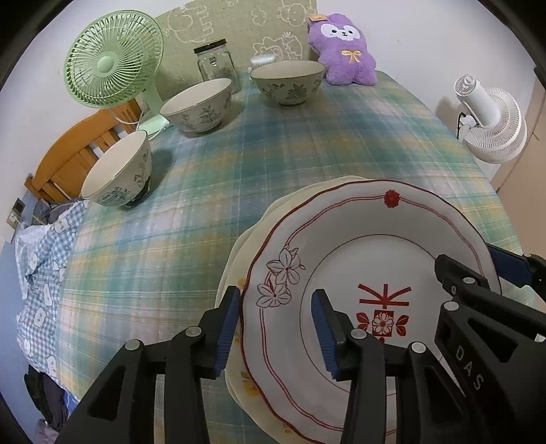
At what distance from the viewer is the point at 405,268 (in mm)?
128

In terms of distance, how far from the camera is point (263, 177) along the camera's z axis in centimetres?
23.1

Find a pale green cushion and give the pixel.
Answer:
[238, 27]

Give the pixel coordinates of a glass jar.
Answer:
[216,67]

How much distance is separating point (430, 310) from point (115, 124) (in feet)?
2.72

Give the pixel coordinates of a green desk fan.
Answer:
[113,65]

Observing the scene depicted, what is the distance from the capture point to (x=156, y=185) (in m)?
0.26

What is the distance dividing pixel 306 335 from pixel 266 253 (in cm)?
5.8

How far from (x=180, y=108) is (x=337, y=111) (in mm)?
268

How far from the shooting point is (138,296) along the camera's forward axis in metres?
0.18

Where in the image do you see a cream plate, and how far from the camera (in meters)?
(238, 259), 0.136 meters

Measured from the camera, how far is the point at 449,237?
0.370 ft

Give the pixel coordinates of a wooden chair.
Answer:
[75, 150]

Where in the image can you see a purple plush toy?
[343, 51]

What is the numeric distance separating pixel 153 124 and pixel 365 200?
463 millimetres

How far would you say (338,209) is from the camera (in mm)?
137

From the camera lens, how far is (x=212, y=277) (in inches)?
7.14

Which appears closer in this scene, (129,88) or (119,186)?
(119,186)

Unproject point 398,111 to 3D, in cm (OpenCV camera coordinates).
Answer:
(21.8, -22.5, 27.5)

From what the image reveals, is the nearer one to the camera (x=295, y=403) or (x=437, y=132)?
(x=295, y=403)

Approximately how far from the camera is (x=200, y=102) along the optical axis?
0.23 meters

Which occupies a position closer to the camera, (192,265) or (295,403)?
(295,403)

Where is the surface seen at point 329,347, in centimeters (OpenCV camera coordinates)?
(2.1, 4.2, 7.1)
